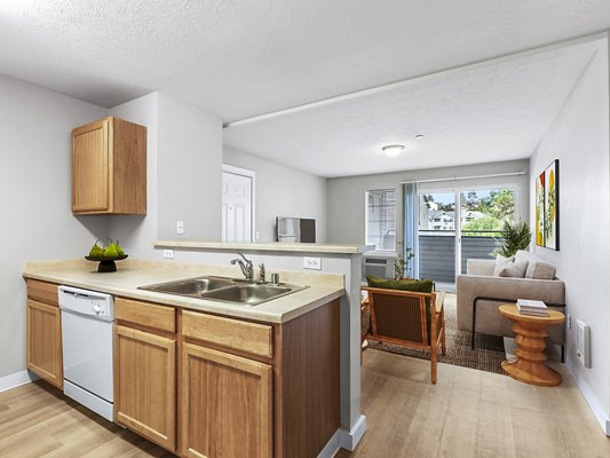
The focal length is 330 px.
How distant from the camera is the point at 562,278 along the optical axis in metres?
3.13

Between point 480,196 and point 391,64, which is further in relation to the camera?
point 480,196

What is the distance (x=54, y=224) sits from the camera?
2725 mm

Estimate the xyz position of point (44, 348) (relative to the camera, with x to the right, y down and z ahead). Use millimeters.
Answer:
(-1889, 865, 2332)

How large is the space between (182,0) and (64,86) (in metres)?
1.62

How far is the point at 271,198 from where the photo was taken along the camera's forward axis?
18.3 ft

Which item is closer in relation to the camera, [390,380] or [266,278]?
[266,278]

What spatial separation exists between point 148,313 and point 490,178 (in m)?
5.95

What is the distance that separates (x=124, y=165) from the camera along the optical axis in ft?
8.52

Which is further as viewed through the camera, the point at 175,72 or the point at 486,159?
the point at 486,159

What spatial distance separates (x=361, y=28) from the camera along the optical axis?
1961 mm

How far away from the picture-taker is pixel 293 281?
200 centimetres

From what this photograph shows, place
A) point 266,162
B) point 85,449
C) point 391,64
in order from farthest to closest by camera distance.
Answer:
point 266,162
point 391,64
point 85,449

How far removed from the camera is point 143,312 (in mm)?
1714

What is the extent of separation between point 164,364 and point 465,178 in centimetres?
585

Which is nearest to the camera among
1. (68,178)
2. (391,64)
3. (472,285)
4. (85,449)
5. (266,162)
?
(85,449)

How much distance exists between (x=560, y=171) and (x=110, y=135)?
4.05 m

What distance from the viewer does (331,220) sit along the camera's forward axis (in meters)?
7.44

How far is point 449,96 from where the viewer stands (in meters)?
2.97

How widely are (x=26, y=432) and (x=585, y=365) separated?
360 centimetres

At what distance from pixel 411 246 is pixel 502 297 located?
126 inches

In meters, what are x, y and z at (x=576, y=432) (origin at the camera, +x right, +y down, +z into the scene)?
(1.61, 1.21, 1.99)

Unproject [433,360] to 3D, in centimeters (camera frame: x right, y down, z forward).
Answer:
(98, 101, 255)
